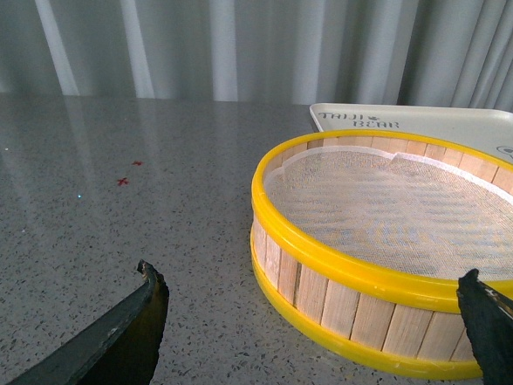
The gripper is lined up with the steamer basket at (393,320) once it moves 0.05 m to the right and 0.07 m down.
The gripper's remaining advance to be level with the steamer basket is 0.05 m.
